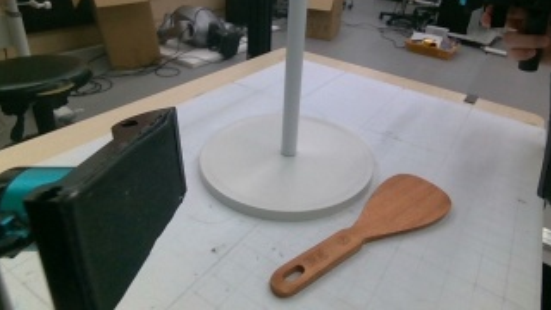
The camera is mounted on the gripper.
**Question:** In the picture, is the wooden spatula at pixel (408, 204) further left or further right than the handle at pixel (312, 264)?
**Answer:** right

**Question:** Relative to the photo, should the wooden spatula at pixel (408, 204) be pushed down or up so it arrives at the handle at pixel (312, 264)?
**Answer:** down

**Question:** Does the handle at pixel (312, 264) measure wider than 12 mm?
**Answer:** yes

